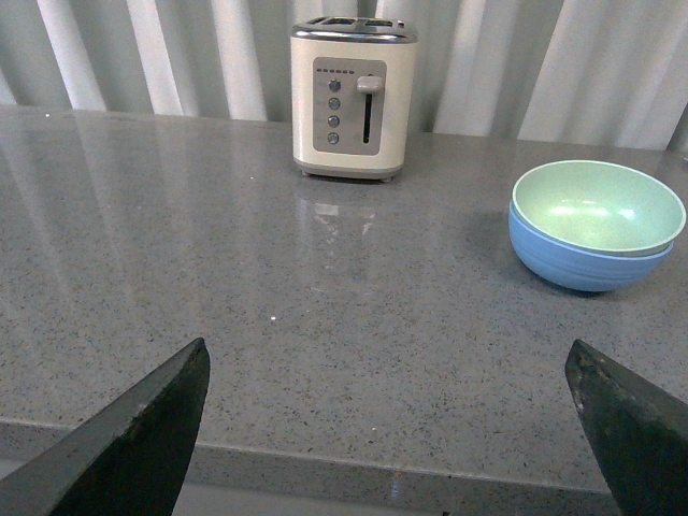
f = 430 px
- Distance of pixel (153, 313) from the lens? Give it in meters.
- 0.338 meters
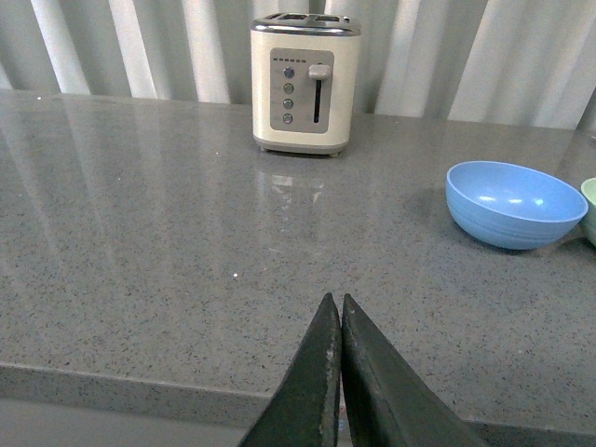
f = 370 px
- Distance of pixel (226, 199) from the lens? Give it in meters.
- 0.456 meters
